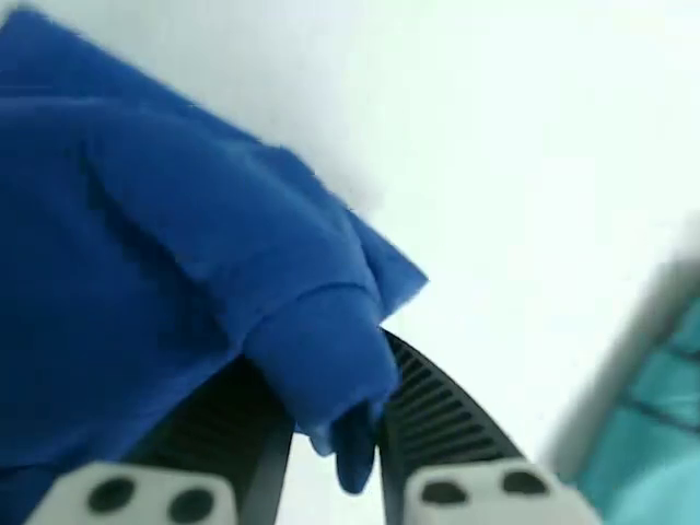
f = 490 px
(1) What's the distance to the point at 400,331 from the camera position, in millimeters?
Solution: about 157 mm
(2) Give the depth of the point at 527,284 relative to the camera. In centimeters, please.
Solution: about 15.5 cm
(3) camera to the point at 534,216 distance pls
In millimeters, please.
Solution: about 150 mm
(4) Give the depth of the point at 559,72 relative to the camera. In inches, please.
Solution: about 5.5 in
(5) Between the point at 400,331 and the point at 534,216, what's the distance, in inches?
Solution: about 2.1 in
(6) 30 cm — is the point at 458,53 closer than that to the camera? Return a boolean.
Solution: true
